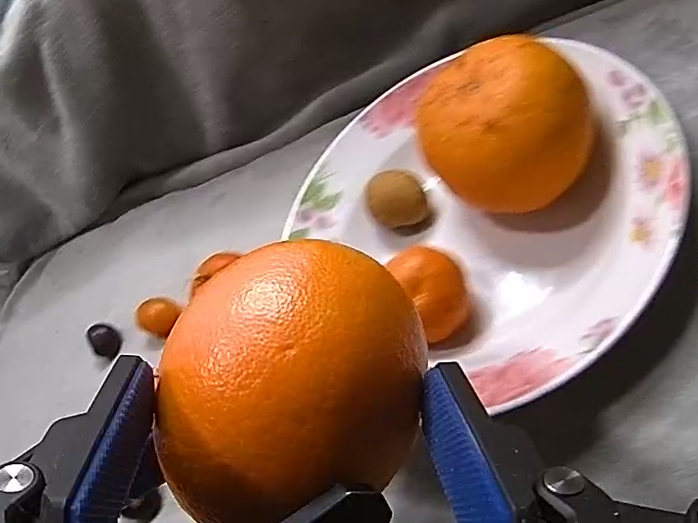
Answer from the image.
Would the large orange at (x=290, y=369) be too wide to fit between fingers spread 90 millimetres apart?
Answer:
no
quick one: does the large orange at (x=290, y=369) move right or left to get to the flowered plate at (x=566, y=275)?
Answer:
right
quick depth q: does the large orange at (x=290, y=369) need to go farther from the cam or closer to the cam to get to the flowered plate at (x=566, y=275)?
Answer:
farther
